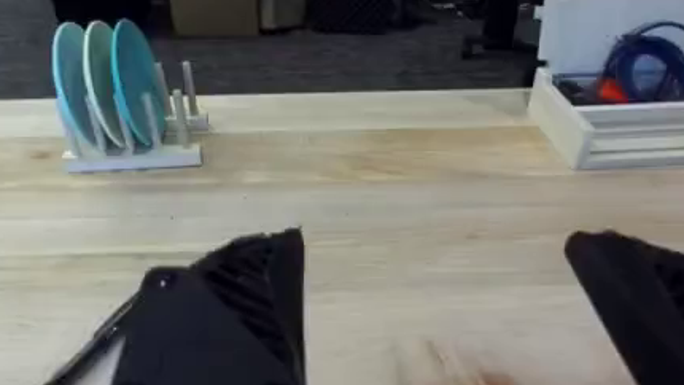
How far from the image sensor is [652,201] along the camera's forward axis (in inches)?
19.76

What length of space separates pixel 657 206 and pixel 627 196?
0.023 meters

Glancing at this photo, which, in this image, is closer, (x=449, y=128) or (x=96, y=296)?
(x=96, y=296)

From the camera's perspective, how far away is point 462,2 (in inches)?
137.62

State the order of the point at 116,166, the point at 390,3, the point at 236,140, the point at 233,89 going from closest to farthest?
the point at 116,166 < the point at 236,140 < the point at 233,89 < the point at 390,3

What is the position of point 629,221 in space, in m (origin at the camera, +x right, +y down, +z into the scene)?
(0.228, 0.024, 0.477)

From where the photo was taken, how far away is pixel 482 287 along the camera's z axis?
414 millimetres

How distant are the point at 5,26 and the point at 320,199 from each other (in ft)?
11.702

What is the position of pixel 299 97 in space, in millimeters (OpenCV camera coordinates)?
(-48, -106, 651)

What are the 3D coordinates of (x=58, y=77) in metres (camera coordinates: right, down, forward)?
(-0.238, -0.097, 0.472)

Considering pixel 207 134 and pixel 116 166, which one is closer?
pixel 116 166

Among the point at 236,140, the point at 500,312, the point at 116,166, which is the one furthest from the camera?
the point at 236,140

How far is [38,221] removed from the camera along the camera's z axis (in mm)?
461

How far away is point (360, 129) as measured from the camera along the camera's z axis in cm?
59.5

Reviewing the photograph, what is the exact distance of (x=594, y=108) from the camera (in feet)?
1.786

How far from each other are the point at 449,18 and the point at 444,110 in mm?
2998

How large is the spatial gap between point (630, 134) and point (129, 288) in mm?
457

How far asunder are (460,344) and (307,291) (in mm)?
108

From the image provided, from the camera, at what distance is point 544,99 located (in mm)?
586

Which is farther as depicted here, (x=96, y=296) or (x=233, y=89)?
(x=233, y=89)

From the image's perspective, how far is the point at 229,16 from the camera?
308.5cm

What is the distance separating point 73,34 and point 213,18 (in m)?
2.744

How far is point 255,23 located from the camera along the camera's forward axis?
310.5 centimetres
